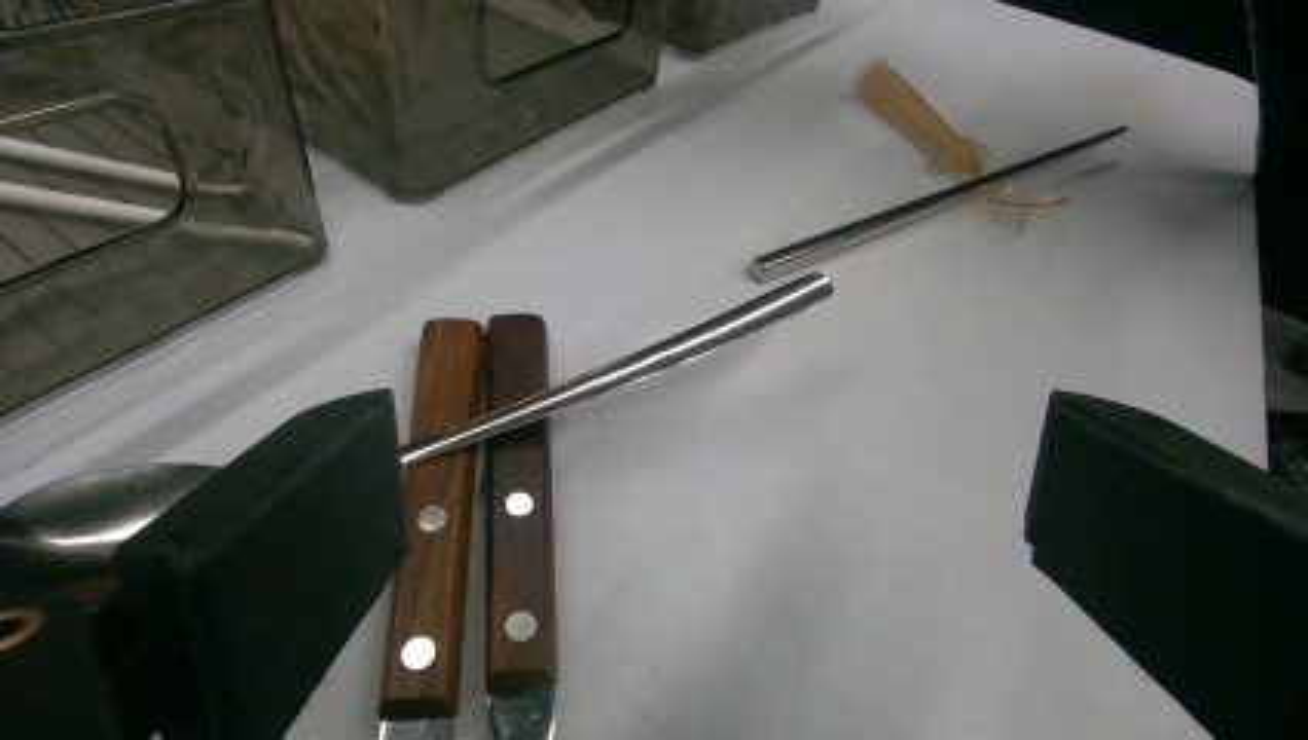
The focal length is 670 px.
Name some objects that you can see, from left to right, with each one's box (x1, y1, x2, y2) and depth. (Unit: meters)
- white stick: [0, 136, 179, 191], 0.131 m
- metal spoon: [0, 274, 833, 604], 0.120 m
- white stick: [0, 182, 170, 225], 0.154 m
- clear gray plastic bin: [0, 0, 324, 416], 0.150 m
- clear gray plastic bin: [275, 0, 666, 200], 0.202 m
- wooden handle utensil: [379, 321, 484, 722], 0.124 m
- metal chopstick: [750, 126, 1126, 284], 0.237 m

